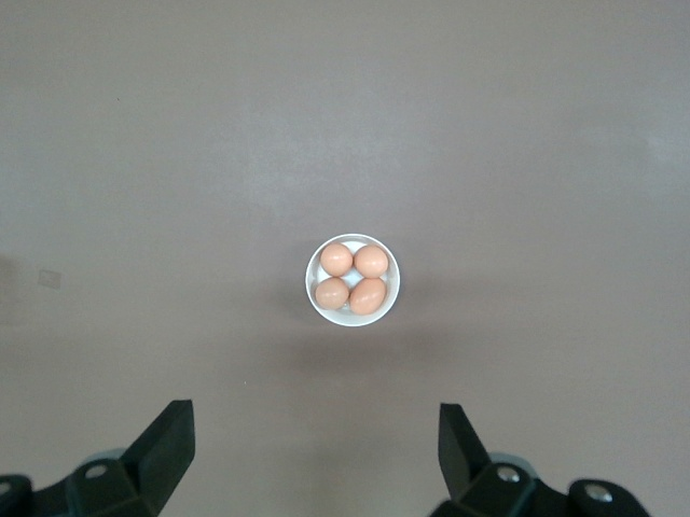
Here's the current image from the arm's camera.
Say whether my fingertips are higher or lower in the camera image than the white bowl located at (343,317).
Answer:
lower
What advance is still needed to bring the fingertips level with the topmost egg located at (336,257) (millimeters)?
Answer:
around 363 millimeters
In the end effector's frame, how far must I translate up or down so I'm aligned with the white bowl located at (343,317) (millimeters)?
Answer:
down 58 millimeters
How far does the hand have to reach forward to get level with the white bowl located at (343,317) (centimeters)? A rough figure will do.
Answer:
around 38 centimeters
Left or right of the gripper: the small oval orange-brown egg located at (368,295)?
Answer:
right
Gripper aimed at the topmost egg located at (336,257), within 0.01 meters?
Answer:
no
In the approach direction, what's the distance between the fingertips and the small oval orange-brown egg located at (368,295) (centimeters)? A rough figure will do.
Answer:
around 37 centimeters
